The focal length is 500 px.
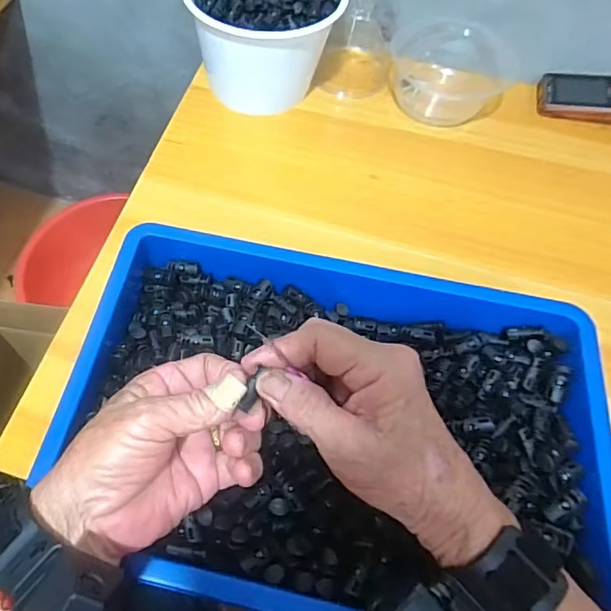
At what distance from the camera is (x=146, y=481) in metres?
0.26

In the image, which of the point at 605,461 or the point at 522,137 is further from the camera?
the point at 522,137

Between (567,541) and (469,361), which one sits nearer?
(567,541)

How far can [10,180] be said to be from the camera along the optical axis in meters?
1.06

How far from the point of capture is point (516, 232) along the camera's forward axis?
21.62 inches

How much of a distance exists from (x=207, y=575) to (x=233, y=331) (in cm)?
16.7

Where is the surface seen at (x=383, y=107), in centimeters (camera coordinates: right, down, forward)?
(8.8, -23.7, 61.3)

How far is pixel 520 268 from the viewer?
52.7 centimetres

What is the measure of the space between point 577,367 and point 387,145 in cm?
30.3

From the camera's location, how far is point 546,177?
1.904ft

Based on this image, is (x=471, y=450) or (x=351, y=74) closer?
(x=471, y=450)

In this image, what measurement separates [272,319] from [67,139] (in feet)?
2.42

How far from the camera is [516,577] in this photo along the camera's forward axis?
0.26 metres

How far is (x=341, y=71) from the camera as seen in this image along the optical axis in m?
0.64

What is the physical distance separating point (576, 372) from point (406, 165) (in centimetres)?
27.6

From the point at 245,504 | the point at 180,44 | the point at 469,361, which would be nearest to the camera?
the point at 245,504

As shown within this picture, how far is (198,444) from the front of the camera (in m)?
0.30

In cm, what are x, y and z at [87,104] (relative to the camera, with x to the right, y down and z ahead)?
(-38.4, -35.2, 82.3)

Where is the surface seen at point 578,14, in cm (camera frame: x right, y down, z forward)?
(29.0, -31.8, 58.7)

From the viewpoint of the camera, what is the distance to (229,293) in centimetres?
41.4

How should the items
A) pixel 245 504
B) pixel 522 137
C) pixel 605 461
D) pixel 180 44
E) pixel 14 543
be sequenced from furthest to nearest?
1. pixel 180 44
2. pixel 522 137
3. pixel 605 461
4. pixel 245 504
5. pixel 14 543

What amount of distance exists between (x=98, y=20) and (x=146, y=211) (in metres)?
0.41

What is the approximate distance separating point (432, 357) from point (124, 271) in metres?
0.26
